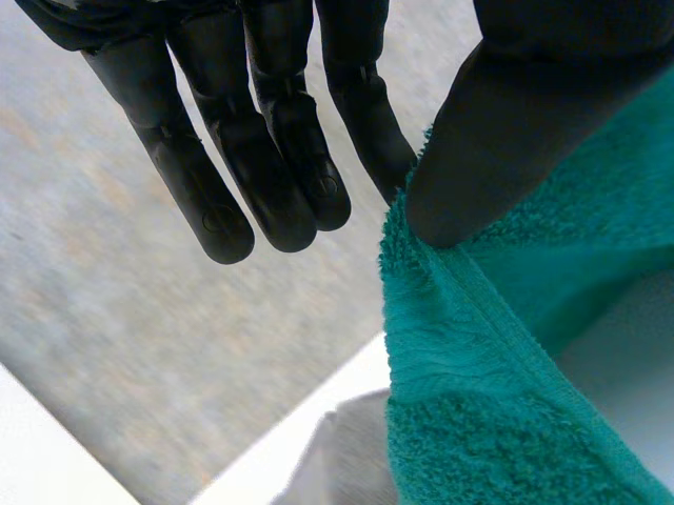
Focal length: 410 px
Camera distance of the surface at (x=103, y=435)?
612 mm
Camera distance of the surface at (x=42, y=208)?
588 mm
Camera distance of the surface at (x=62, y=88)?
592 mm
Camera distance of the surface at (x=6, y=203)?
577 mm
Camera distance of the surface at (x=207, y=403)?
649 mm
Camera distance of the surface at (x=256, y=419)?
669 mm
